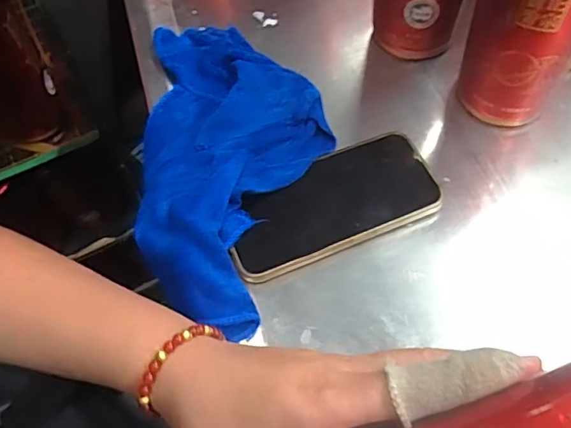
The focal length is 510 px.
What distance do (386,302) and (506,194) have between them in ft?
0.423

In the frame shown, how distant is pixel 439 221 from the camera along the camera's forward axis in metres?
0.368

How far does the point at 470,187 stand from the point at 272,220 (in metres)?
0.153

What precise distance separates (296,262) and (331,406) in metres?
0.146

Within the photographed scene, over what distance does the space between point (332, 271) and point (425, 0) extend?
0.225 metres

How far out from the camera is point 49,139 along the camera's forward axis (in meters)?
0.632

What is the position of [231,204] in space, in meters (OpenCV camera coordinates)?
(-0.038, -0.006, 0.368)

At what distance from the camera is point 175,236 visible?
35.4cm

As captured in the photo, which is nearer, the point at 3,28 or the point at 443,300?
the point at 443,300

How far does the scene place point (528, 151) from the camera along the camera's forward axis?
0.395 metres

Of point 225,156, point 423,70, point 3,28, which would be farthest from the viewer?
point 3,28

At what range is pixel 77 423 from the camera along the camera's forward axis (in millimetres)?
342

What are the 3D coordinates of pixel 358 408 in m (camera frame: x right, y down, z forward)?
(0.032, 0.084, 0.211)

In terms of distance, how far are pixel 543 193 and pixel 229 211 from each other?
235mm

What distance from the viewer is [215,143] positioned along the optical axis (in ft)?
1.328

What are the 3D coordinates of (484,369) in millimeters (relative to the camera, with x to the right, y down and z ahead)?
(83, 65, 200)

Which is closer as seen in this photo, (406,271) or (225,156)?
(406,271)

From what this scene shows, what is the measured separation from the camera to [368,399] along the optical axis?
0.210 meters

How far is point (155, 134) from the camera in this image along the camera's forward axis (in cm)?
41.9

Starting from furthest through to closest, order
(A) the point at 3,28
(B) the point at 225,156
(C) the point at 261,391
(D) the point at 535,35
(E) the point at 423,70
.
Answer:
(A) the point at 3,28 → (E) the point at 423,70 → (B) the point at 225,156 → (D) the point at 535,35 → (C) the point at 261,391

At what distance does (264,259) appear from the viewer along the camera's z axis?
34.6 centimetres

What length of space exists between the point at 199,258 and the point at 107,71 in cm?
72.8

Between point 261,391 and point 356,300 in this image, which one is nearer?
point 261,391
